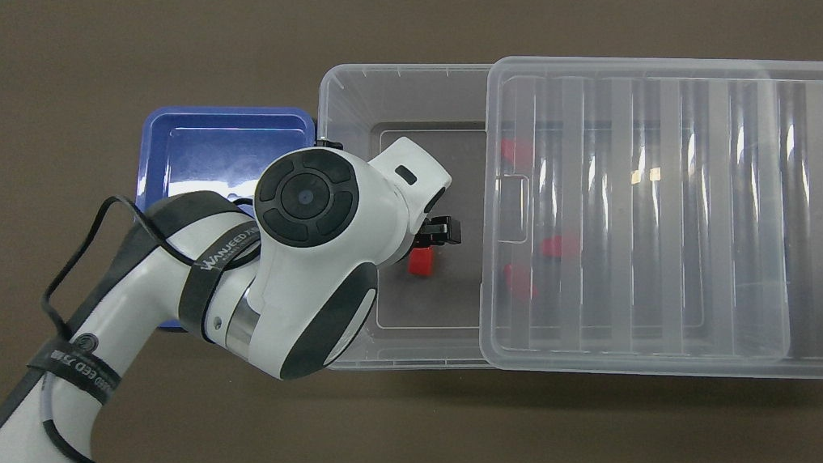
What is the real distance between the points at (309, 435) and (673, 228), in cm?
59.7
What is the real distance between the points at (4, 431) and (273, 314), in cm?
16.4
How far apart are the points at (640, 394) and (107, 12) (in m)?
1.04
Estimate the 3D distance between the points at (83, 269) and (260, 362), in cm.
63.6
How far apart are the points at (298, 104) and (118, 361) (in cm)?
56.5
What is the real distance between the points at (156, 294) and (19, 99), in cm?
74.5
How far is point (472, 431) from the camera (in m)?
0.82
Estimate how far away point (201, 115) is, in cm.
84.9
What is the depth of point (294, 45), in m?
0.89
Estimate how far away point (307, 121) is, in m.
0.84
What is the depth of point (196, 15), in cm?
89.2
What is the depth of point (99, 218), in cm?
85.6
